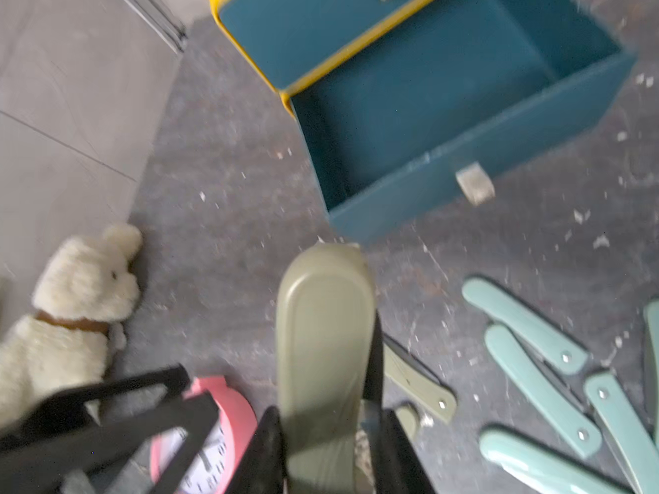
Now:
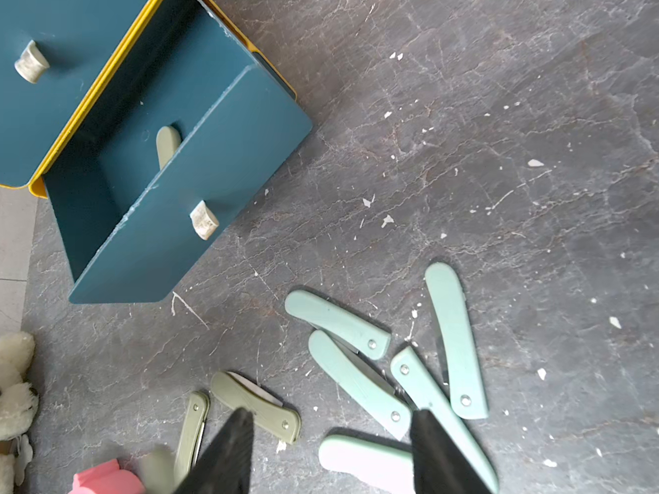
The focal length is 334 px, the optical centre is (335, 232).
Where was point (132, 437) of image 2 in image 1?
[246, 361]
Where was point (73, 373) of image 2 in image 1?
[183, 281]
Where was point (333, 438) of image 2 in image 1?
[500, 434]
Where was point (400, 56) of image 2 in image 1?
[649, 81]
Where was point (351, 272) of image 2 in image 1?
[546, 280]
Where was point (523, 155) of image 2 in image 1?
out of view
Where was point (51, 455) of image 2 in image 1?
[146, 350]
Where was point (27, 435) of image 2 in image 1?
[123, 323]
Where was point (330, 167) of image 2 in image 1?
[538, 169]
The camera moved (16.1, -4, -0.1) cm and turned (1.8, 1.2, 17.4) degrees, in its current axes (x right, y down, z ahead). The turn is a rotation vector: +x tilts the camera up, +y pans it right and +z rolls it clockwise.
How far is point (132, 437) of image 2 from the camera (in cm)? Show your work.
In image 1: (246, 361)
Lens distortion: small, but non-square pixels can throw off triangulation
Depth ≈ 35.8 cm
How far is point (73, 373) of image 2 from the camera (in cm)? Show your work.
In image 1: (183, 281)
Lens distortion: small, but non-square pixels can throw off triangulation
Depth ≈ 42.6 cm
